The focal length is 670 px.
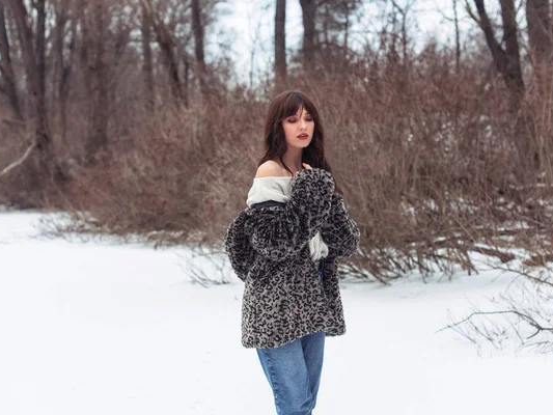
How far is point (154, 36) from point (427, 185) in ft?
44.7

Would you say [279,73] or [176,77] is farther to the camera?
[176,77]

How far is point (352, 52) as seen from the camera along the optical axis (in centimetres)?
1011

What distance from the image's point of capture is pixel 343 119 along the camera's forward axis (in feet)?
25.0

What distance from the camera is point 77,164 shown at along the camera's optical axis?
2245 cm

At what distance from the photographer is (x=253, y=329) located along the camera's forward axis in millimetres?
2645

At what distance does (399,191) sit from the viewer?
726cm

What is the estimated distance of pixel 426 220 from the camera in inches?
286

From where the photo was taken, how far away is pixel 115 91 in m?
29.8

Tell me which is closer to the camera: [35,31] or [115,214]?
[115,214]

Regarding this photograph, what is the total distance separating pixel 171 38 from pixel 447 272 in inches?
499

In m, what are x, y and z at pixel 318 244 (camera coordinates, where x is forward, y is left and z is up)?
(2.73, -0.17, -0.15)

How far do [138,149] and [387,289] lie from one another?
803cm

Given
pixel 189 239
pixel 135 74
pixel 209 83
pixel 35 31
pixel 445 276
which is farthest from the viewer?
pixel 135 74

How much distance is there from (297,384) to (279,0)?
1834 centimetres

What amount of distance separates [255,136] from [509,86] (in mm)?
4169

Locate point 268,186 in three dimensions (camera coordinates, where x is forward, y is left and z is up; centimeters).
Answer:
(265, 3, 8)

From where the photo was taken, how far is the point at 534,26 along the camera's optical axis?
11517mm

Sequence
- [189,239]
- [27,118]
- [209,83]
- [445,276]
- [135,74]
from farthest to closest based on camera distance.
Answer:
[135,74]
[27,118]
[209,83]
[189,239]
[445,276]

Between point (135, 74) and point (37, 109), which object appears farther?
point (135, 74)

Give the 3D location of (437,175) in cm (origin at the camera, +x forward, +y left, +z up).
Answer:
(753, -179, 35)

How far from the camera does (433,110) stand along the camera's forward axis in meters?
7.92

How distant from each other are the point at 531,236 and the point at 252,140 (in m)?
4.06
